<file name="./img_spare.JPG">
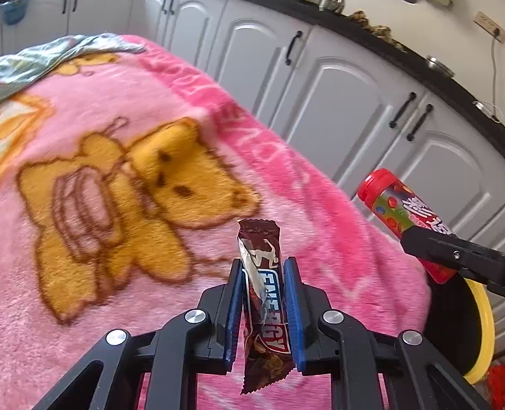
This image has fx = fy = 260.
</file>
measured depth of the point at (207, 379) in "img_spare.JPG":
13 cm
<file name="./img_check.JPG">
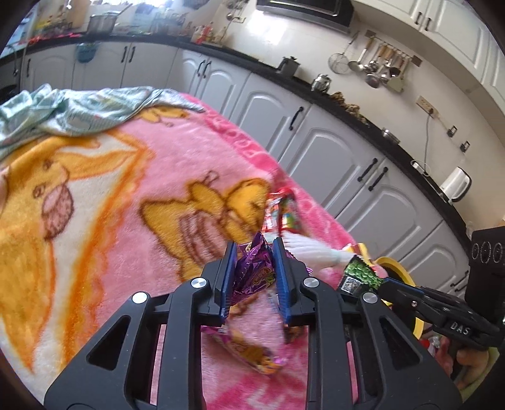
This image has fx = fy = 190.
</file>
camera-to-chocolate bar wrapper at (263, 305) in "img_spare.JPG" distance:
10 cm
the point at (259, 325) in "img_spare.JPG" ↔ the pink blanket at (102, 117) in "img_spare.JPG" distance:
28 cm
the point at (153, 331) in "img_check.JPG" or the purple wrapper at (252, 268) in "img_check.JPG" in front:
the point at (153, 331) in "img_check.JPG"
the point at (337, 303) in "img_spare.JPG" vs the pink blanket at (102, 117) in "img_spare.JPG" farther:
the pink blanket at (102, 117) in "img_spare.JPG"
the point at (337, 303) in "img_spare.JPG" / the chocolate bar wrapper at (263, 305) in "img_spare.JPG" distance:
11 cm
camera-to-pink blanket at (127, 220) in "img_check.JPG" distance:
18 cm
